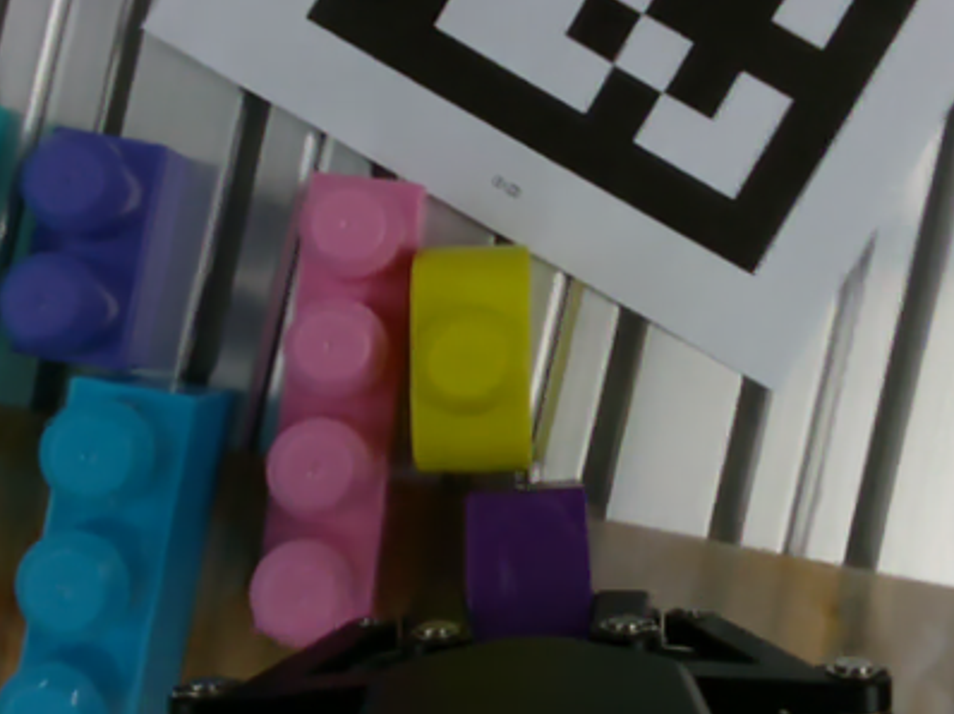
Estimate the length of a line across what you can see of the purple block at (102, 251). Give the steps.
Real size ≈ 4.4 cm
Edge pixels: (32, 239), (195, 269)
Apparent size = √((195 − 32)² + (269 − 239)²) = 166 px
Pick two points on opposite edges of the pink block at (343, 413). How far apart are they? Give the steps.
Real size ≈ 3.0 cm
Edge pixels: (281, 405), (395, 420)
Apparent size = √((395 − 281)² + (420 − 405)²) = 115 px
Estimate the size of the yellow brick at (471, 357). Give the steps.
Real size ≈ 5.8 cm
Edge pixels: (471, 250), (471, 470)
Apparent size = 470 − 250 = 220 px
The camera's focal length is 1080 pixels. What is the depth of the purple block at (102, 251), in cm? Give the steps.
Distance = focal length × real size / apparent size = 1080 × 4.4 / 166 = 28.6 cm
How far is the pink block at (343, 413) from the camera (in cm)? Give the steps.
Distance = focal length × real size / apparent size = 1080 × 3.0 / 115 = 28.2 cm
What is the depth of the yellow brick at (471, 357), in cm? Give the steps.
Distance = focal length × real size / apparent size = 1080 × 5.8 / 220 = 28.5 cm
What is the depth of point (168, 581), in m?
0.279
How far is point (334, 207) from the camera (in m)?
0.276
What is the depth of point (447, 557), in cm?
31.3
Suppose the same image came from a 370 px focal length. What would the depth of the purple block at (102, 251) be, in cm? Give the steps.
Distance = focal length × real size / apparent size = 370 × 4.4 / 166 = 9.8 cm
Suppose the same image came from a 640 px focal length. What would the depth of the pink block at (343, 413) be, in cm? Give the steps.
Distance = focal length × real size / apparent size = 640 × 3.0 / 115 = 16.7 cm
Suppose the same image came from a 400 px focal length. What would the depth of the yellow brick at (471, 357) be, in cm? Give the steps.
Distance = focal length × real size / apparent size = 400 × 5.8 / 220 = 10.5 cm
